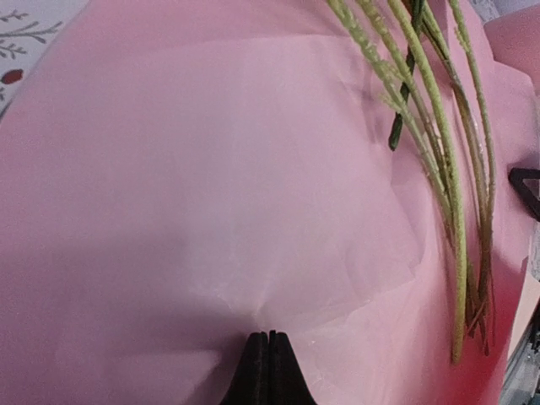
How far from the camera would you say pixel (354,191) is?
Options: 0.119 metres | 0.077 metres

0.119 metres

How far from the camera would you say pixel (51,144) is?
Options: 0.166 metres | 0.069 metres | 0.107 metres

0.069 metres

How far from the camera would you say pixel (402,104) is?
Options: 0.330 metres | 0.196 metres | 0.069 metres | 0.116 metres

0.116 metres

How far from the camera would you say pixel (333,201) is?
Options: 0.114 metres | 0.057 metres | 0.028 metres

0.114 metres

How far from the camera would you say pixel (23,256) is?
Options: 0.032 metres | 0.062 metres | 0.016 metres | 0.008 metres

0.062 metres

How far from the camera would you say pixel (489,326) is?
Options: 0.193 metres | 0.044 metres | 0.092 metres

0.193 metres

